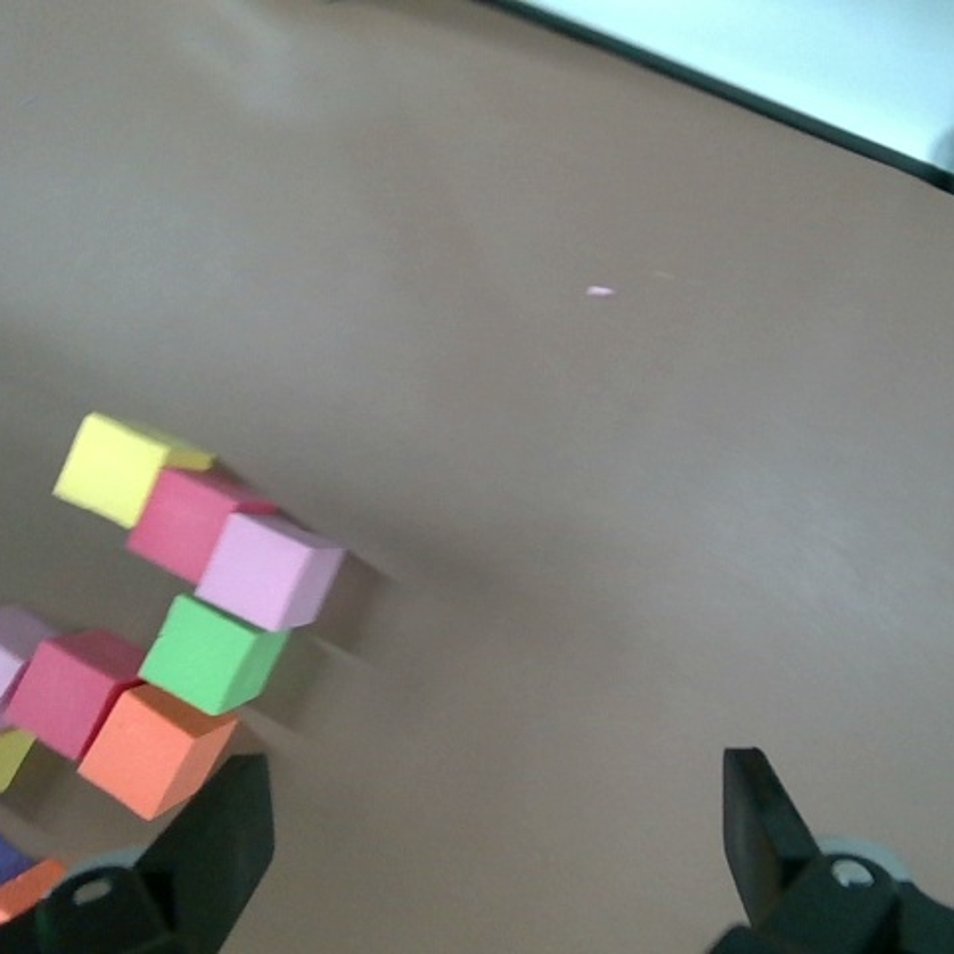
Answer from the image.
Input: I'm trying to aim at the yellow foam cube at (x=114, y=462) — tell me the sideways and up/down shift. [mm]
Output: left: 273 millimeters, up: 32 millimeters
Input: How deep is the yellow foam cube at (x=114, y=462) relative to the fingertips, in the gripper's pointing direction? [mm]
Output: 349 millimeters
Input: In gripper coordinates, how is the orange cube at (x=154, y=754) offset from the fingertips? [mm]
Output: left: 241 millimeters, down: 154 millimeters, forward: 315 millimeters
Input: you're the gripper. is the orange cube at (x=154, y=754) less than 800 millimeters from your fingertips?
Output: yes
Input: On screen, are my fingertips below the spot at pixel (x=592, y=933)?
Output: no
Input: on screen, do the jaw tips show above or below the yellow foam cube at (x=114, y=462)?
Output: below
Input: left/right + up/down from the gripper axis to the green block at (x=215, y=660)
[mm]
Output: left: 200 millimeters, down: 93 millimeters
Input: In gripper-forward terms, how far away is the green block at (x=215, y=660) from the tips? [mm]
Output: 319 millimeters
